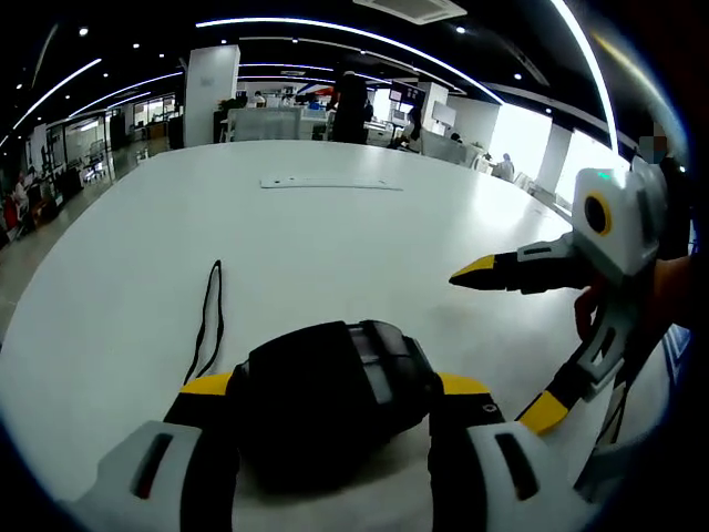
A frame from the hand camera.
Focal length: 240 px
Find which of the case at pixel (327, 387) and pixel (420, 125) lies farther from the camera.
pixel (420, 125)
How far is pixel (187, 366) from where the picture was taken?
approx. 12.7 cm
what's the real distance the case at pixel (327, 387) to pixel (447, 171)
approx. 102.8 cm
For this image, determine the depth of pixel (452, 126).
approx. 347.2 cm
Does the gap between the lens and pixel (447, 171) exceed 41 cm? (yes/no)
yes
